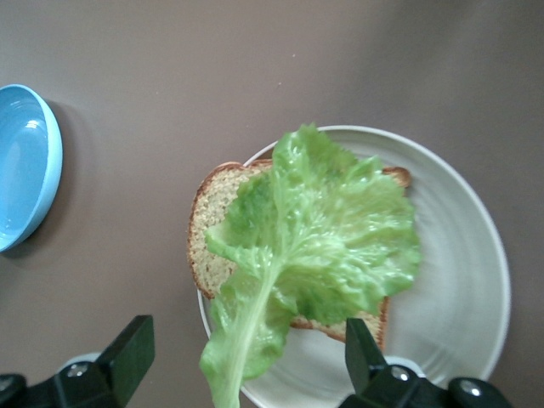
**If the lettuce at pixel (331, 230) tows the slice at pixel (206, 204) behind it, which way is the pair heading in the image, right or left?**
right

**Which way should the wrist camera pan, right or left, to push the plate at pixel (459, 290) out of the image soonest?**
left

